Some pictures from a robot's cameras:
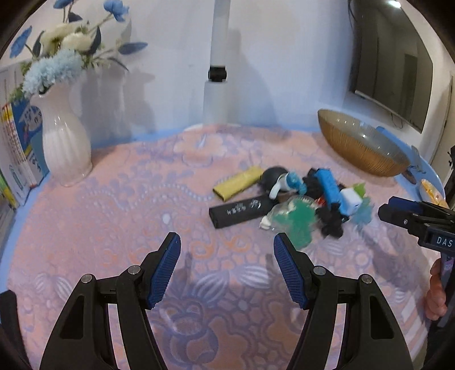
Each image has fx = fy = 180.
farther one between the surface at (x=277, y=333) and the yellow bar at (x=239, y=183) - The yellow bar at (x=239, y=183).
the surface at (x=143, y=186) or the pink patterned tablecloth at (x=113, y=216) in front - The pink patterned tablecloth at (x=113, y=216).
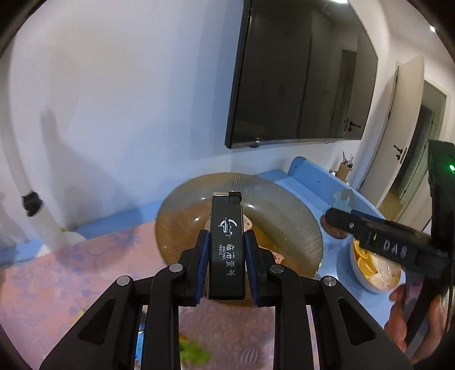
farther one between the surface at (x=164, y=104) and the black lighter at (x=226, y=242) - The surface at (x=164, y=104).
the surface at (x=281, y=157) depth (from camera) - 58 centimetres.
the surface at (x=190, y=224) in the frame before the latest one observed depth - 18 centimetres.
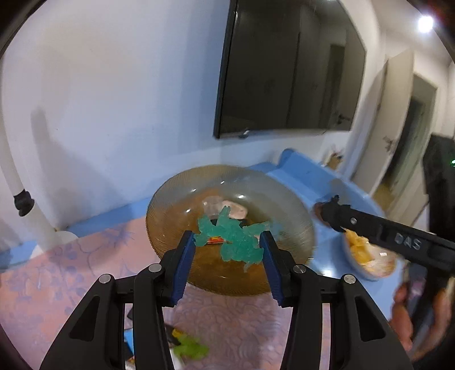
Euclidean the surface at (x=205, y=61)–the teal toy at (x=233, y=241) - 34 centimetres.
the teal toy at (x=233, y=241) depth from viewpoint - 11 centimetres.
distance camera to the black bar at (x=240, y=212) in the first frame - 18 centimetres.
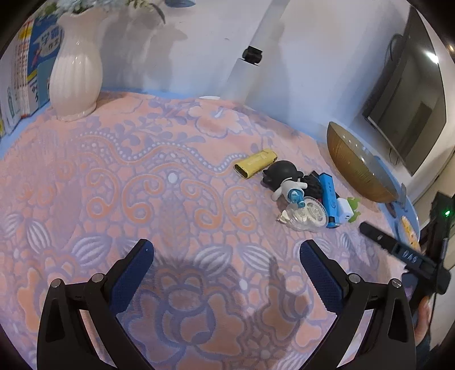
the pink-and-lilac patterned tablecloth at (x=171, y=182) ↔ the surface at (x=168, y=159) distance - 3 centimetres.
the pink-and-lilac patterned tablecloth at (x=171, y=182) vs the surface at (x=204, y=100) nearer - The pink-and-lilac patterned tablecloth at (x=171, y=182).
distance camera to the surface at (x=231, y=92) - 29 centimetres.
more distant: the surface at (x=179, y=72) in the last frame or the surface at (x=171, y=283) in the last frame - The surface at (x=179, y=72) in the last frame.
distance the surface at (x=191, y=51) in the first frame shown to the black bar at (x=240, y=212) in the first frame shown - 34 centimetres.
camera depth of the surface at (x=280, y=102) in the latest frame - 40 centimetres.
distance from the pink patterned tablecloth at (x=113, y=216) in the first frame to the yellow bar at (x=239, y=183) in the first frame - 16 centimetres.
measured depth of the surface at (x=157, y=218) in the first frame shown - 18 centimetres.
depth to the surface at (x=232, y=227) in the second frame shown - 12 centimetres.
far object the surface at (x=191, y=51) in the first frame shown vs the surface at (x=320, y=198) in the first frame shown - The surface at (x=191, y=51) in the first frame shown.
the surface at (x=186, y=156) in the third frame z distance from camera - 39 centimetres.
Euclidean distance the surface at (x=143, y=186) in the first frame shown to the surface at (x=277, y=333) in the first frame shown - 23 centimetres.
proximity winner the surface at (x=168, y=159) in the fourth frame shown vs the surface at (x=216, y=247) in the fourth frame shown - The surface at (x=216, y=247) in the fourth frame shown.
